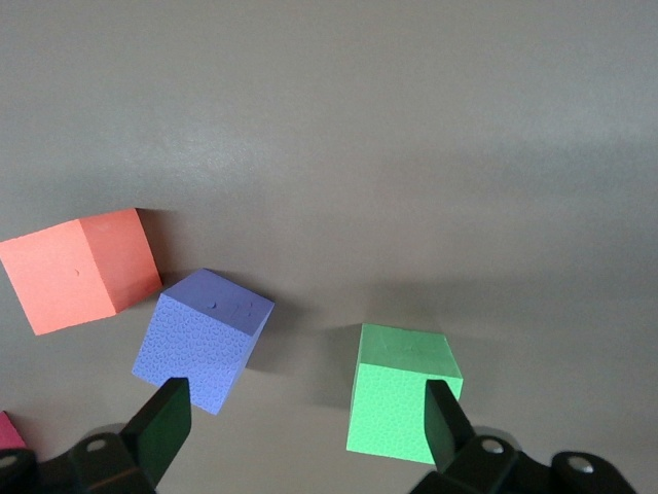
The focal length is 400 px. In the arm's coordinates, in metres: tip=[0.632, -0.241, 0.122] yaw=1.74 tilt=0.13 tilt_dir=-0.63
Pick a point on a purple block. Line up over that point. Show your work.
Purple block: at (207, 324)
Where the gripper would land: (334, 305)
Gap right in the picture ≈ -0.071 m
Gap up in the picture ≈ 0.006 m (as if seen from straight overhead; perspective puts the point's pixel below the landing spot)
Picture right, in the arm's axes = (cos(yaw), sin(yaw)) = (cos(1.74), sin(1.74)) = (-0.168, 0.986)
Picture up, in the arm's axes = (-sin(yaw), cos(yaw)) = (-0.986, -0.168)
Move = gap right × picture right + gap up × picture up = -0.071 × (-0.168, 0.986) + 0.006 × (-0.986, -0.168) = (0.006, -0.071) m
Target = tip + move = (0.632, -0.241) + (0.006, -0.071) = (0.638, -0.312) m
Distance to move = √(0.006² + (-0.071)²) = 0.071 m
Lined up before the move (within 0.02 m)? 0.071 ≥ 0.02, so no
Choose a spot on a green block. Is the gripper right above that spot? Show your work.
Green block: at (398, 359)
Where the gripper would land: (334, 305)
Gap right in the picture ≈ 0.043 m
Gap up in the picture ≈ -0.019 m
Picture right, in the arm's axes = (cos(yaw), sin(yaw)) = (cos(1.74), sin(1.74)) = (-0.168, 0.986)
Picture up, in the arm's axes = (-sin(yaw), cos(yaw)) = (-0.986, -0.168)
Move = gap right × picture right + gap up × picture up = 0.043 × (-0.168, 0.986) + (-0.019) × (-0.986, -0.168) = (0.012, 0.046) m
Target = tip + move = (0.632, -0.241) + (0.012, 0.046) = (0.644, -0.195) m
Distance to move = √(0.012² + 0.046²) = 0.048 m
Lined up (within 0.02 m)? 0.048 ≥ 0.02, so no
